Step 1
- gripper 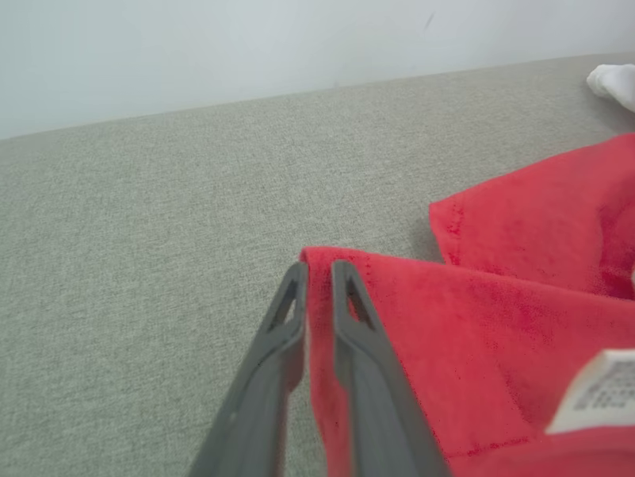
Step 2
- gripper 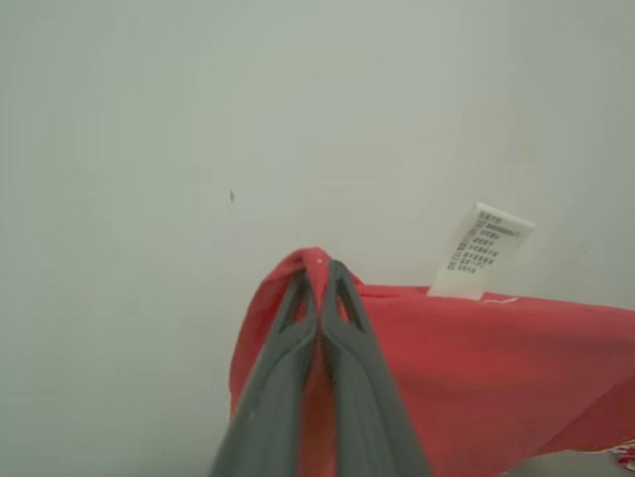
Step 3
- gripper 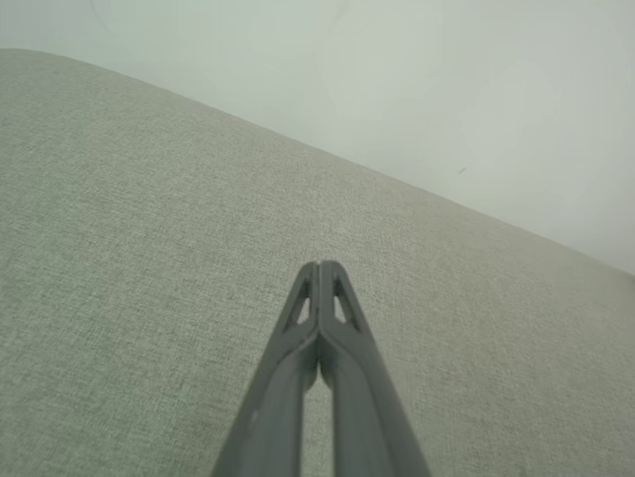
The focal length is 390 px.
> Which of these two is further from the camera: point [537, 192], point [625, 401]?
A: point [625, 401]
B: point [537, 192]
B
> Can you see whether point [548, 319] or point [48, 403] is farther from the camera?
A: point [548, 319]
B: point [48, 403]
A
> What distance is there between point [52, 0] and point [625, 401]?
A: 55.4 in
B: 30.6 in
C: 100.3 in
B
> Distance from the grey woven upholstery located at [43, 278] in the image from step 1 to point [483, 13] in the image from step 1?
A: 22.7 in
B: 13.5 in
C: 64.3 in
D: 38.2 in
A
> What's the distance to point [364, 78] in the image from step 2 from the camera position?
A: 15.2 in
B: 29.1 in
A
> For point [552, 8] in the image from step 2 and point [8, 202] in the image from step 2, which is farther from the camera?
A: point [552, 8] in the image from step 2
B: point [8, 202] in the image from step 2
A
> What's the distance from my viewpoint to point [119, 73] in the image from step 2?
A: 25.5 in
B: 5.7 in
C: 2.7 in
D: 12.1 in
D
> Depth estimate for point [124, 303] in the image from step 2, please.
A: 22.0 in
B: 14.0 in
B
